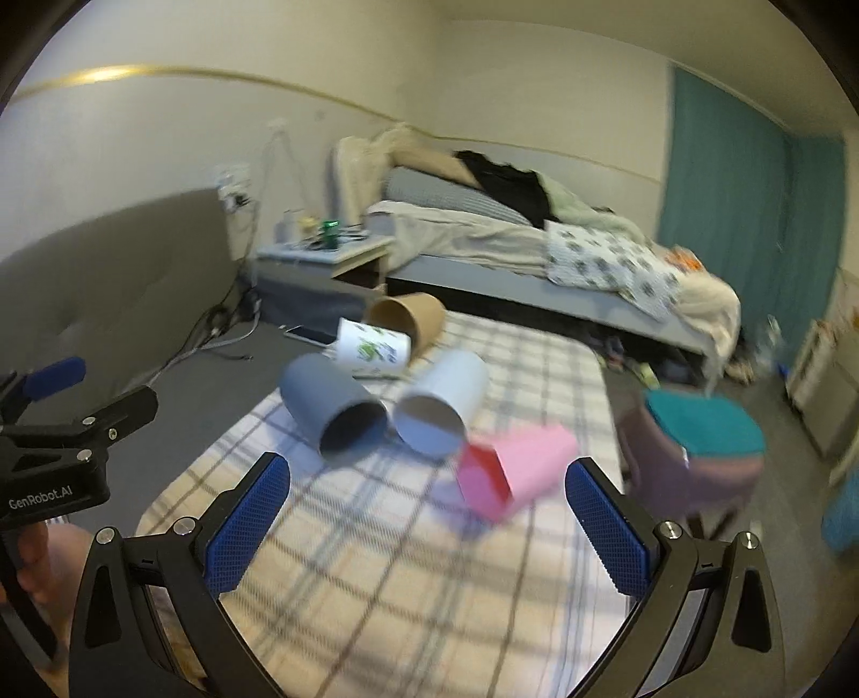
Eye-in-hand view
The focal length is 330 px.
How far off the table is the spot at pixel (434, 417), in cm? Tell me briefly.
It's 2.8 centimetres up.
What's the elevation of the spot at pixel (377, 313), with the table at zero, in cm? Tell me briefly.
Its height is 5.6 centimetres.
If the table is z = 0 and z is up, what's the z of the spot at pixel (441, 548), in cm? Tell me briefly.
It's 0.0 centimetres up.
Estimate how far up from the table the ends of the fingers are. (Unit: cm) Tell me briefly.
The drop is 13.3 centimetres.
